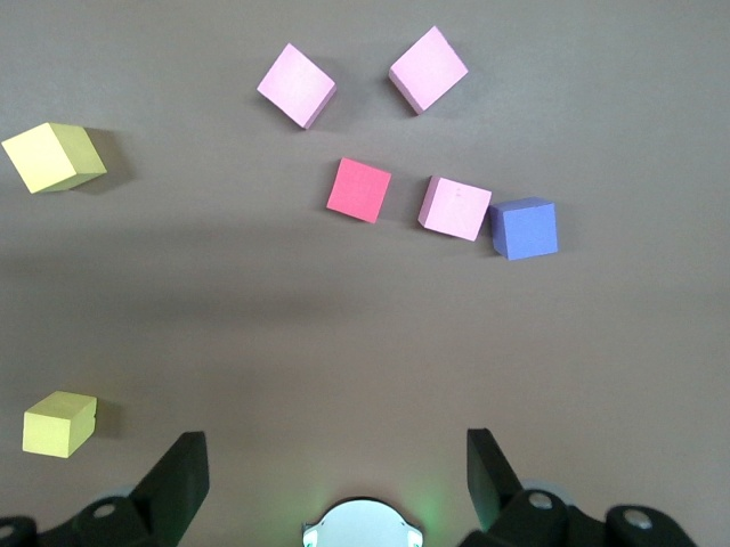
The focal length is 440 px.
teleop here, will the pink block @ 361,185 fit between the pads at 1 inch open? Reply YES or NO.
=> NO.
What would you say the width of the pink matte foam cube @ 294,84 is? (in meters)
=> Approximately 0.067 meters.
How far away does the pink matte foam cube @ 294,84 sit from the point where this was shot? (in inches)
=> Approximately 18.6 inches.
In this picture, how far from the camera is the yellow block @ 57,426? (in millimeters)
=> Approximately 583 millimeters.
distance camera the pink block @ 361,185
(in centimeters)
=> Approximately 50.5 centimeters.
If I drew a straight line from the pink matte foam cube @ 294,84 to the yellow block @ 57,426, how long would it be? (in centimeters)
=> Approximately 53.9 centimeters.
